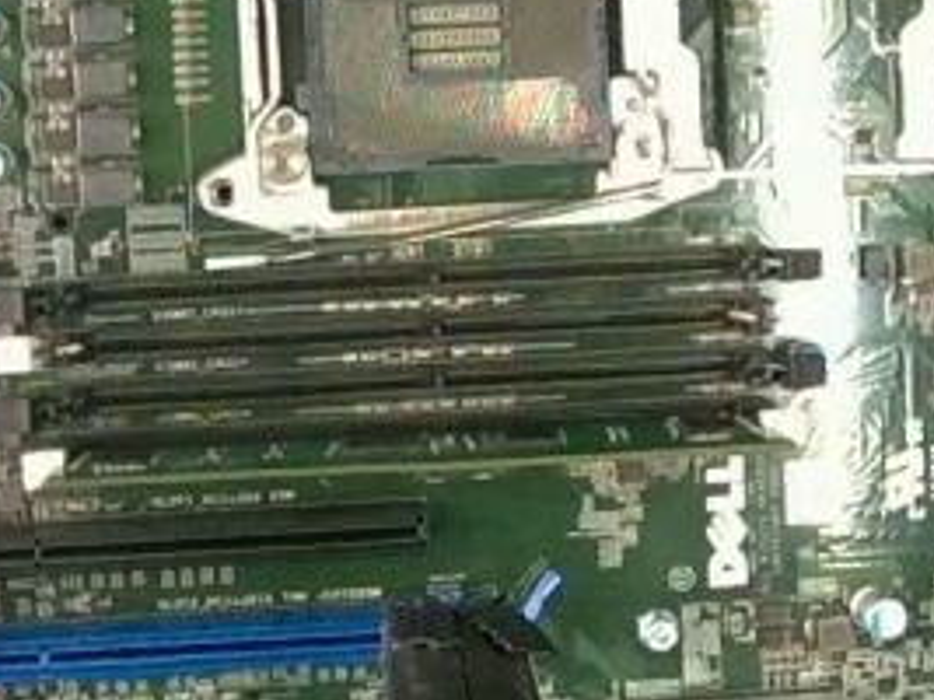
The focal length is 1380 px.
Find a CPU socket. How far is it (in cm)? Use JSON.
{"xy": [425, 47], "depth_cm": 26.9}
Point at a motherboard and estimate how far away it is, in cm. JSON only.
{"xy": [309, 106], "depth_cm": 26.8}
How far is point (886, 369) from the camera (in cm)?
27.7
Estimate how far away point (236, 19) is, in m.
0.268
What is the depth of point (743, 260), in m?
0.270
